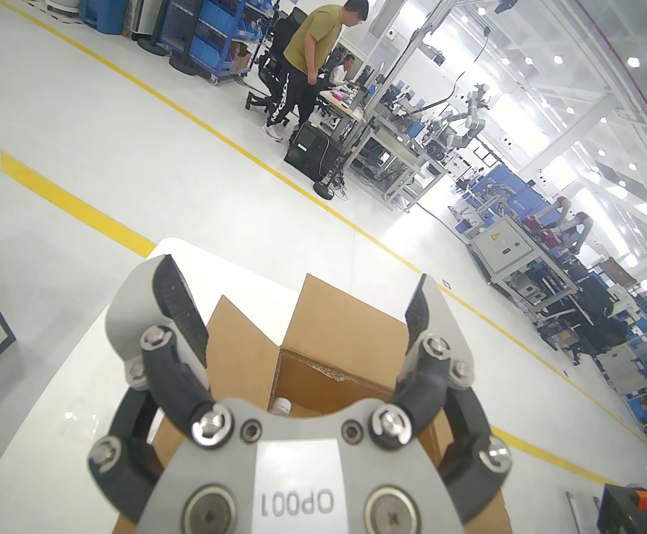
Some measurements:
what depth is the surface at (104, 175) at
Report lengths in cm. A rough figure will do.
137
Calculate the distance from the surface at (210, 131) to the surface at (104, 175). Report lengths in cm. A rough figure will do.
122
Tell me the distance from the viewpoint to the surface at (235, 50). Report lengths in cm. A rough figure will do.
295
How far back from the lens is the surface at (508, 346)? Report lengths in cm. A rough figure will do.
296
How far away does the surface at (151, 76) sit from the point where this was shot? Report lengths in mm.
2335
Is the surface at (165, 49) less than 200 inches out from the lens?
Yes.
